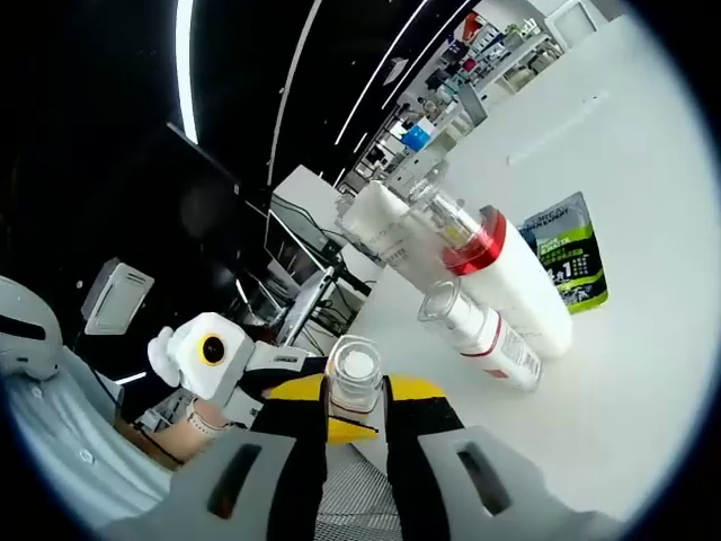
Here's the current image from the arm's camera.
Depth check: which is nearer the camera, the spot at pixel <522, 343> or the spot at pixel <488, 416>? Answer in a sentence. In the comparison between the spot at pixel <522, 343> and the spot at pixel <488, 416>, the closer to the camera is the spot at pixel <522, 343>.
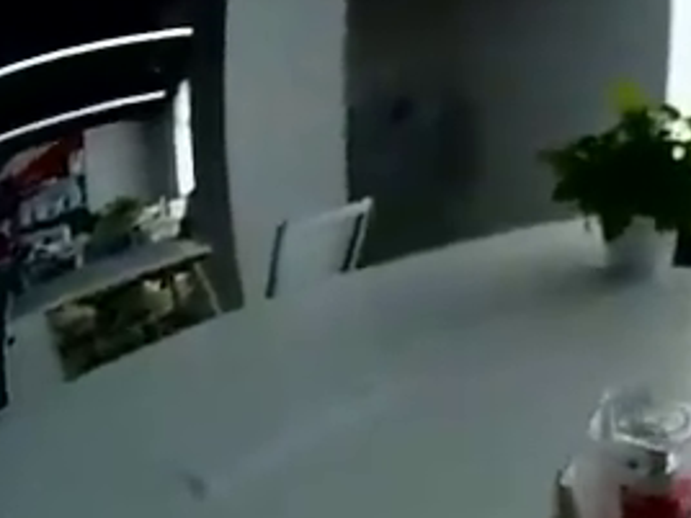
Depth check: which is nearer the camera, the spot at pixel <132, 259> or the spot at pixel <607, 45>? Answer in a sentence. In the comparison between the spot at pixel <132, 259> and the spot at pixel <607, 45>, the closer to the camera is the spot at pixel <607, 45>.
